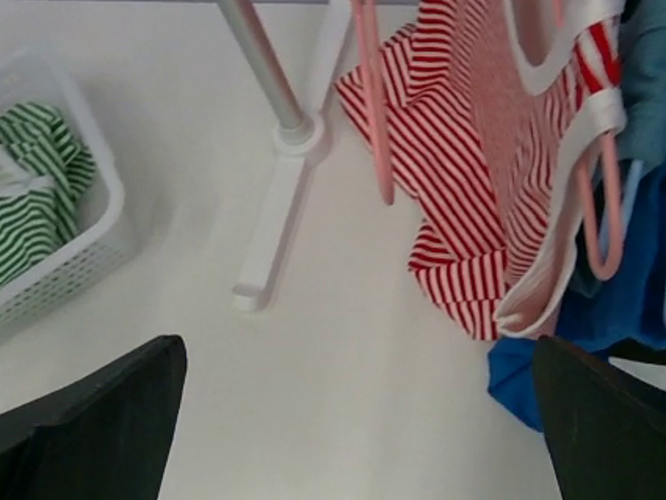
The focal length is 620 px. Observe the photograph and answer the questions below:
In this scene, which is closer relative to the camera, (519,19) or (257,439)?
(519,19)

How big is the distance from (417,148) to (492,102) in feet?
0.429

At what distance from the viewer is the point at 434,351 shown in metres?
0.522

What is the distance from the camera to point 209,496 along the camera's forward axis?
0.521m

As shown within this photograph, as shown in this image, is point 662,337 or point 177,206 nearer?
point 662,337

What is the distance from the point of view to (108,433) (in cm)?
10.7

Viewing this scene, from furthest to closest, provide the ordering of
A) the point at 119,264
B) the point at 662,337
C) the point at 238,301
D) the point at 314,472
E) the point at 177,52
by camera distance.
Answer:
1. the point at 177,52
2. the point at 119,264
3. the point at 238,301
4. the point at 314,472
5. the point at 662,337

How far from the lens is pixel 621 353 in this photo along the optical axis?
44.4 centimetres

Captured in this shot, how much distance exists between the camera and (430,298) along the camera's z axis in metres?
0.535

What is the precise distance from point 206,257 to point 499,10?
36.3 centimetres

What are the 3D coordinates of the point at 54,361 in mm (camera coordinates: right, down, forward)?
(-274, 110, 611)

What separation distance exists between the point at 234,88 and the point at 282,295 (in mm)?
258

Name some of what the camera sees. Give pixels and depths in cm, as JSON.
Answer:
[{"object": "basket", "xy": [60, 265], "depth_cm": 53.3}]

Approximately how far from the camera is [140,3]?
0.787 metres

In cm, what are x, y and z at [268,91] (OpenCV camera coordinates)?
(-5.6, -13.9, 54.7)

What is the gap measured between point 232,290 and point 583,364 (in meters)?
0.469

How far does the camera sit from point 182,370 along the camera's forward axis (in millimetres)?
153

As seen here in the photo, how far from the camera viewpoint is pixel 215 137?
2.208ft
